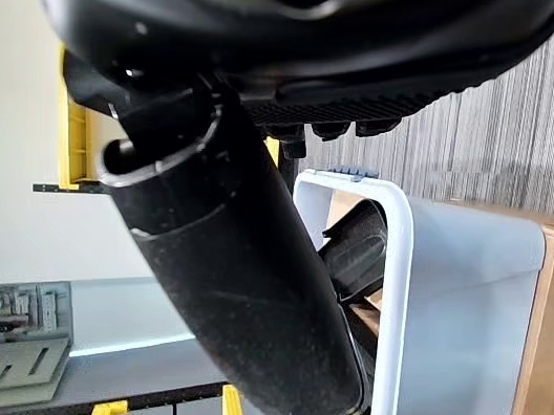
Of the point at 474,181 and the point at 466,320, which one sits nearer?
the point at 466,320

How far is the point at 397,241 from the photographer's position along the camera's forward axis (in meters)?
0.33

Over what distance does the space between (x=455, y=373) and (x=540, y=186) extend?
0.42 metres

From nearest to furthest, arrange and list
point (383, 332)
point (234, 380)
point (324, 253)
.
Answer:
point (234, 380)
point (383, 332)
point (324, 253)

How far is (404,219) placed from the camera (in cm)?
33.6

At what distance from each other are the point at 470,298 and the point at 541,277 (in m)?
0.14

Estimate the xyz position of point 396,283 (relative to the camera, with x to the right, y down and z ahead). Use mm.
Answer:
(130, 82, 337)

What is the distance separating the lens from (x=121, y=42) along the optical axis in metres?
0.05

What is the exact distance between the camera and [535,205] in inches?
23.74

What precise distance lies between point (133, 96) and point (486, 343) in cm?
53.9

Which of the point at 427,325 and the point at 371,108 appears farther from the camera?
the point at 427,325

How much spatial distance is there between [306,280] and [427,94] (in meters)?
0.05

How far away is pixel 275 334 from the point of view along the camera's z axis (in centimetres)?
6.4

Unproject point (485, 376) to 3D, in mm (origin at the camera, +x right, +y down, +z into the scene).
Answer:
(302, 245, 446)

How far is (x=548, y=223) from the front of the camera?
0.46 metres

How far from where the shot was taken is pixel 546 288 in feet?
1.45

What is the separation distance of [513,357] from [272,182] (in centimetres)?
58.4

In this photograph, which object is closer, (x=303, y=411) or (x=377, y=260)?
(x=303, y=411)

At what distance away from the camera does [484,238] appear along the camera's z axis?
1.305 feet

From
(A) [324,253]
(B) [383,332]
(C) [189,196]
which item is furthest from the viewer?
(A) [324,253]

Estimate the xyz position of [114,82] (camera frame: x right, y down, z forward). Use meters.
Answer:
(-0.027, -0.021, 0.055)

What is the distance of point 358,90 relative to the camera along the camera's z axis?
5.9 cm

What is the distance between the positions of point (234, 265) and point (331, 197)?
63.4 cm
